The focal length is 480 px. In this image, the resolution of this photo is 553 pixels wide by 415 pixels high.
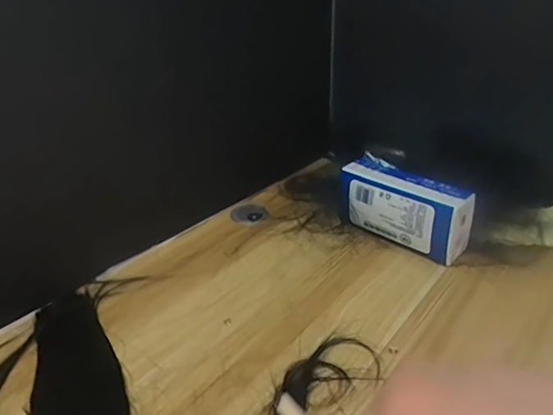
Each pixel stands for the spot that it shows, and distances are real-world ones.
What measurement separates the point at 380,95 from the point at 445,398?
2.063 feet

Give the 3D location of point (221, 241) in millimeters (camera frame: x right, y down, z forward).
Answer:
(-79, 49, 688)

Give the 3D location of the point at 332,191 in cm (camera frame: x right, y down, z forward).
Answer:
(9.3, -2.6, 78.4)

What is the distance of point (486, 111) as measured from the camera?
1.688 feet

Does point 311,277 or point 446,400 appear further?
point 311,277

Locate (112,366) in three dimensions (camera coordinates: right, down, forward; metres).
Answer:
(-0.167, 0.162, 0.487)

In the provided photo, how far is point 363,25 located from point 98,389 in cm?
57.7

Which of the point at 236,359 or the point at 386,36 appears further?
the point at 386,36

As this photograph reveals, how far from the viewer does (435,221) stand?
1.995ft

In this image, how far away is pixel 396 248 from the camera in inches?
25.82

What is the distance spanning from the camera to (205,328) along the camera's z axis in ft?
1.745

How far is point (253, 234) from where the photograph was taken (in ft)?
2.303

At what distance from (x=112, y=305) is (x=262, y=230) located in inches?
9.44

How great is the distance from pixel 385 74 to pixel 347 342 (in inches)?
15.29

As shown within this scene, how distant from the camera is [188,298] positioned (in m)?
0.579

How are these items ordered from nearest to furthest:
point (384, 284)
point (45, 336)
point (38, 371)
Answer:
point (38, 371), point (45, 336), point (384, 284)

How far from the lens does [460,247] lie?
616mm

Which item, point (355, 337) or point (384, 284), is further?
point (384, 284)

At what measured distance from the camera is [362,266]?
0.622 m

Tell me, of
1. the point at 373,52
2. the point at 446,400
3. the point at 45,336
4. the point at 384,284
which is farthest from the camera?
the point at 373,52

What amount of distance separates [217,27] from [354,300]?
0.474 m

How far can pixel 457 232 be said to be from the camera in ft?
1.975

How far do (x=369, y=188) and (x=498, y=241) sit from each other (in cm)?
18.7
